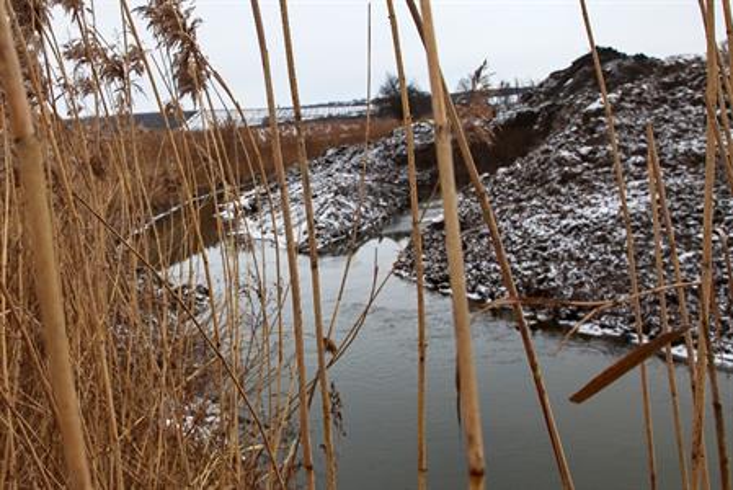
Camera distance of the dry reed stalk located at (626,365), in feet?

4.9 ft

